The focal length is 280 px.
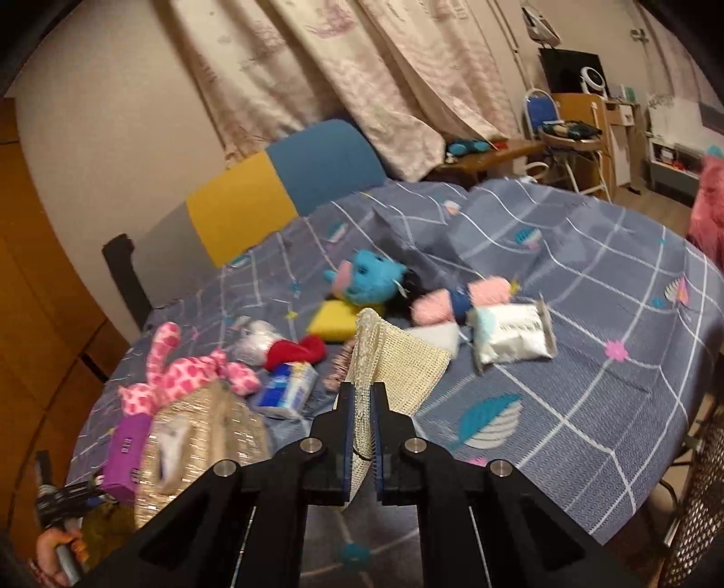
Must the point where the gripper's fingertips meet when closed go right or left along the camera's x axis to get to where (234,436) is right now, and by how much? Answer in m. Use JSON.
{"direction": "left", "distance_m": 0.111}

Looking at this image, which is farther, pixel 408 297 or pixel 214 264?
pixel 214 264

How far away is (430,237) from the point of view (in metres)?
0.517

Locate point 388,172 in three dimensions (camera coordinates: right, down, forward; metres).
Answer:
(0.116, -0.570, 0.990)

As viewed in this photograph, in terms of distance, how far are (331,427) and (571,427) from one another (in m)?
0.211

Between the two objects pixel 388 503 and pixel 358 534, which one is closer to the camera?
pixel 388 503

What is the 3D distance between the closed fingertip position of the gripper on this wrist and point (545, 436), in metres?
0.172

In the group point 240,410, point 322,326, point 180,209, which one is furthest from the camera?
point 180,209

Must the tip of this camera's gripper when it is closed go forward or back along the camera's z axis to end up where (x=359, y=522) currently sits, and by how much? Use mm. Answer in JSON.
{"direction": "forward", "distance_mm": 55}

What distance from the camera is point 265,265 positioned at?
77.1 centimetres

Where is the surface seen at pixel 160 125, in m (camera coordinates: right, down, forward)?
(-0.915, -0.883, 0.796)

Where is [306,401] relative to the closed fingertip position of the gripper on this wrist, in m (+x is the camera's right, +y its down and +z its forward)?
(-0.065, 0.066, 0.191)

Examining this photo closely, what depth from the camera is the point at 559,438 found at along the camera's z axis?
0.553 ft

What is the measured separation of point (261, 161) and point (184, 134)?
19.22 inches

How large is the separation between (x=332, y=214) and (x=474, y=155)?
2.078 ft

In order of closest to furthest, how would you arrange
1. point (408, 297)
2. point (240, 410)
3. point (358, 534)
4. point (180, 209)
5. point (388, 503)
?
1. point (388, 503)
2. point (358, 534)
3. point (240, 410)
4. point (408, 297)
5. point (180, 209)

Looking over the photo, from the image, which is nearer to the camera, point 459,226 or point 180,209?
point 459,226

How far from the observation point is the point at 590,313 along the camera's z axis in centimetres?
24.1

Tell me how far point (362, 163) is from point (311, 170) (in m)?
0.194

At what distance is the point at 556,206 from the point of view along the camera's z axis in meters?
0.440

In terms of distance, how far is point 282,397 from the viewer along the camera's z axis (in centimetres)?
30.2

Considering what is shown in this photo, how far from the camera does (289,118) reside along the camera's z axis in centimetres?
92.6

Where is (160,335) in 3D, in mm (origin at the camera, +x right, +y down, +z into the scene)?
(-284, 27, 322)

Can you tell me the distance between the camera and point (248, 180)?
88.6 cm

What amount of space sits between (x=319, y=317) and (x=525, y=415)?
30.1cm

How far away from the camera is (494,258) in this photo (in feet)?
1.281

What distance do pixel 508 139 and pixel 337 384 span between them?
1362 millimetres
